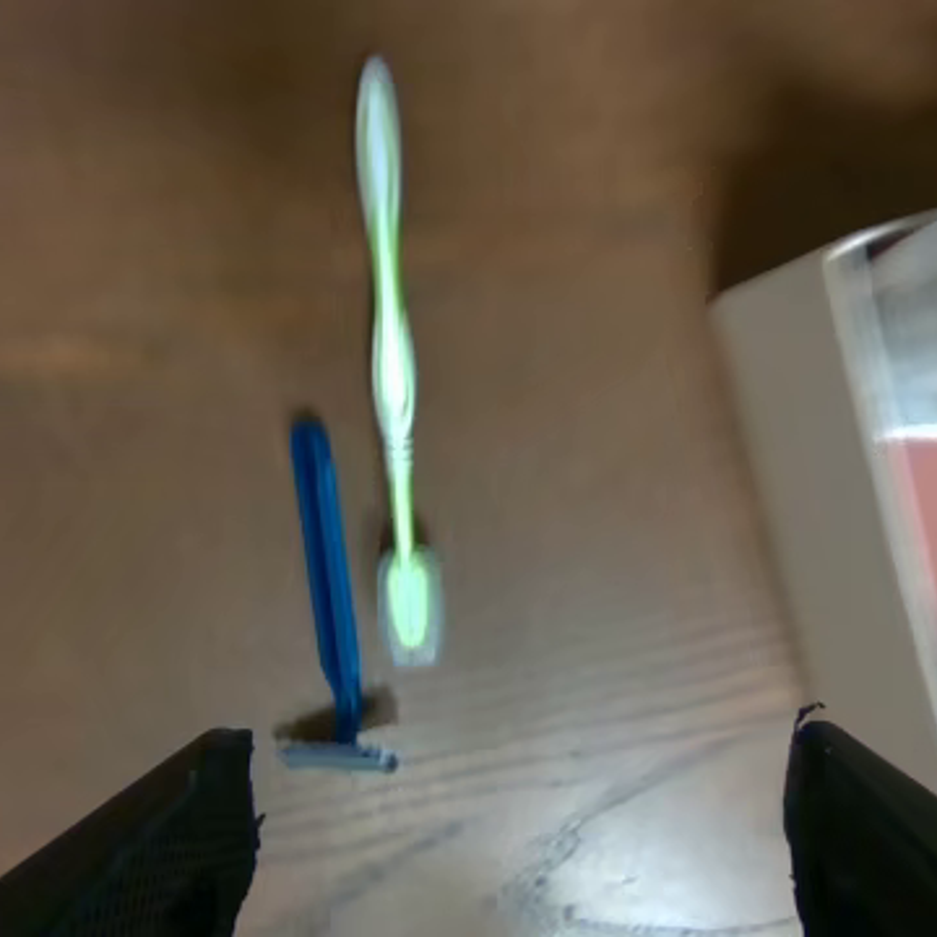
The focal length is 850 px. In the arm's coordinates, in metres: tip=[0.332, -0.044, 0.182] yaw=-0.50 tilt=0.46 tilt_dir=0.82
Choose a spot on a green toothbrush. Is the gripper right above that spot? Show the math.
Green toothbrush: at (407, 576)
Going straight down, the gripper lands at: (430, 561)
Offset right in the picture ≈ -0.007 m
Offset up in the picture ≈ -0.005 m
Picture right, in the arm's axes = (cos(yaw), sin(yaw)) = (cos(-0.50), sin(-0.50)) = (0.878, -0.479)
Picture up, in the arm's axes = (-sin(yaw), cos(yaw)) = (0.479, 0.878)
Move = offset right * picture right + offset up * picture up = -0.007 * (0.878, -0.479) + (-0.005) * (0.479, 0.878) = (-0.009, -0.001) m
Goal = tip + move = (0.332, -0.044) + (-0.009, -0.001) = (0.323, -0.045) m
Distance to move = sqrt((-0.009)^2 + (-0.001)^2) = 0.009 m
Lined up (within 0.02 m)? 0.009 < 0.02, so yes
